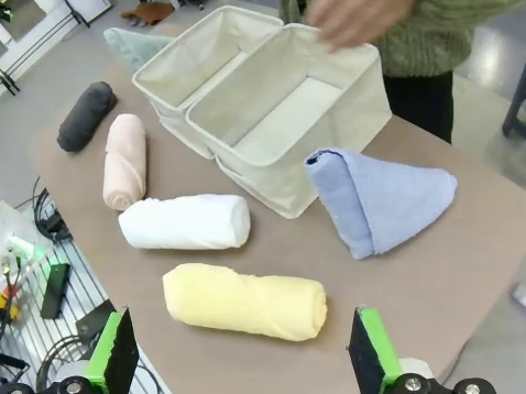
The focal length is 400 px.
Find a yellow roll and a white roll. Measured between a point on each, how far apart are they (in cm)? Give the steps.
Yellow roll: pixel (244, 302), depth ~ 51.7 cm
White roll: pixel (186, 221), depth ~ 62.7 cm
Gap in the image plane ~ 13.6 cm
Depth gap = 62.7 - 51.7 = 11.0 cm
Total distance = sqrt(gap in the image plane**2 + depth gap**2) = sqrt(13.6**2 + 11.0**2) = 17.5 cm
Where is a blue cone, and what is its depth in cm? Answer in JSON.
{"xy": [382, 198], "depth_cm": 48.1}
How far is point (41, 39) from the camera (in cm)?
378.4
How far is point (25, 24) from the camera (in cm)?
359.3
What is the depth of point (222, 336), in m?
0.581
